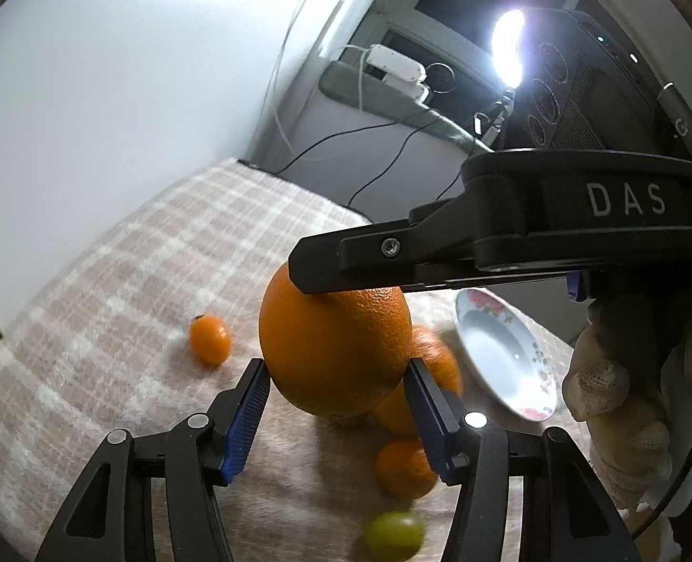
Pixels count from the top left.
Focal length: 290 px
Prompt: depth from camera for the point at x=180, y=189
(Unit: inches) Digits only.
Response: 10.5

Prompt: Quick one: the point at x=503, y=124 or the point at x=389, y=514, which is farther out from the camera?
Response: point at x=503, y=124

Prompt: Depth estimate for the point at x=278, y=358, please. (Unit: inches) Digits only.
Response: 3.9

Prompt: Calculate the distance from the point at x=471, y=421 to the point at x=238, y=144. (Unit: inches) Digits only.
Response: 19.4

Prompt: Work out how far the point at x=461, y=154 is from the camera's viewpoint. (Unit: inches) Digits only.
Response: 22.0

